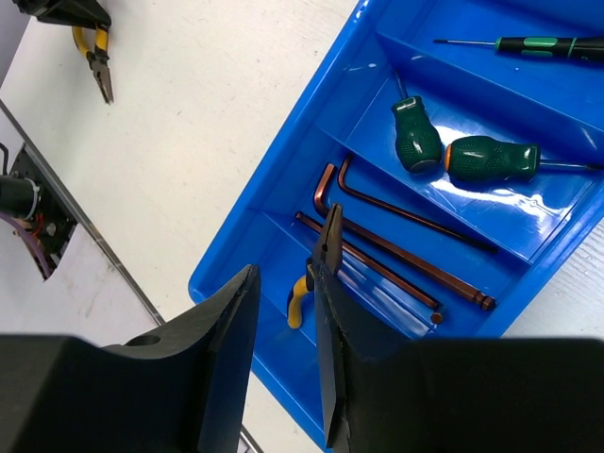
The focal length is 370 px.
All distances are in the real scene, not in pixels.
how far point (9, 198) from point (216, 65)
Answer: 362 mm
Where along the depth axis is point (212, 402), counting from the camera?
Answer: 77 mm
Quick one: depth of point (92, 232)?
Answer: 511 mm
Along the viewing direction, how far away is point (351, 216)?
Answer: 332 mm
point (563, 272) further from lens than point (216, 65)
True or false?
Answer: False
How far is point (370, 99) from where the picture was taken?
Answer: 326 mm
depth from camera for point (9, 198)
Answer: 521 mm
